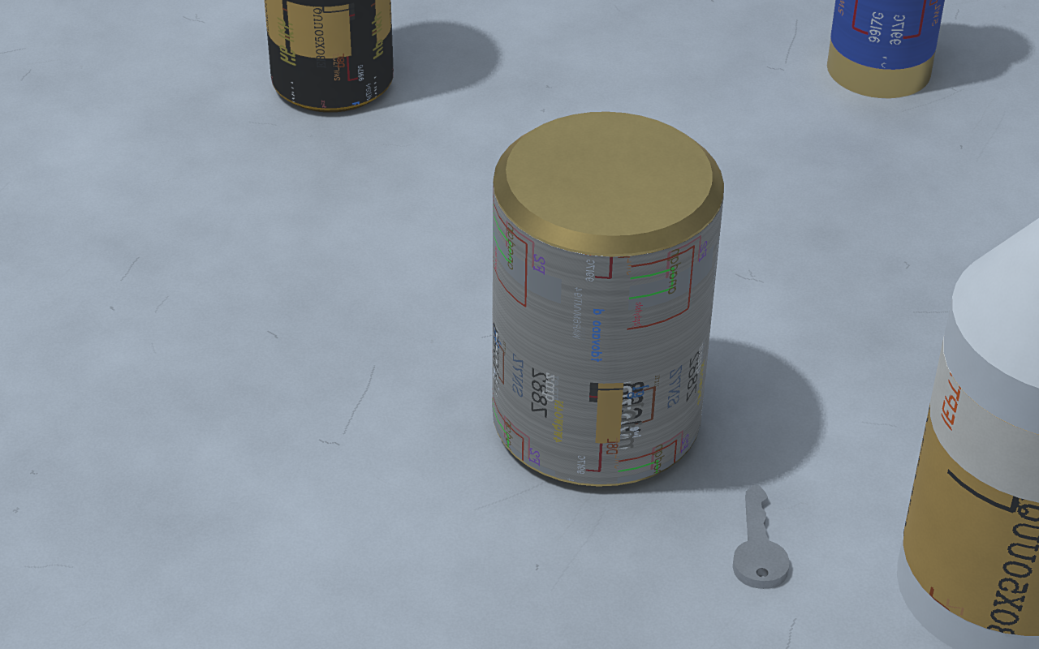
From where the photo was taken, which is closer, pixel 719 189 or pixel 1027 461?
pixel 1027 461

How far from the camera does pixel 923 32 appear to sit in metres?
0.834

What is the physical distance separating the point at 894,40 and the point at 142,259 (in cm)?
32.7

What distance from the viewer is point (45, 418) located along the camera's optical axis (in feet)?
2.286

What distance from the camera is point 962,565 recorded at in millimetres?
600

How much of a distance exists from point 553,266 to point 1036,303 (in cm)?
14.9

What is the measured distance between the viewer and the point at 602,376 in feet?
2.085

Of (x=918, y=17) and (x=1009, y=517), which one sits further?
(x=918, y=17)

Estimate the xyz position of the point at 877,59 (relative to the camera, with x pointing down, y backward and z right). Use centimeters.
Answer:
(-11.3, -84.0, 15.3)

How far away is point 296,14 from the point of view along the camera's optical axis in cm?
80.5

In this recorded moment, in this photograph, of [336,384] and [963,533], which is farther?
[336,384]

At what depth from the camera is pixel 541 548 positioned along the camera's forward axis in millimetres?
653

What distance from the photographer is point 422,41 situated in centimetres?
88.2

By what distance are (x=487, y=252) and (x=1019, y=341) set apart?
0.272 meters

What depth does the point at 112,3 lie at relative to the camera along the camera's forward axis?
2.962 feet

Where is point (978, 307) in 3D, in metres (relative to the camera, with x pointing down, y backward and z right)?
(-0.005, -0.559, 0.131)

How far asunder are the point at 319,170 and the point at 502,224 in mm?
203
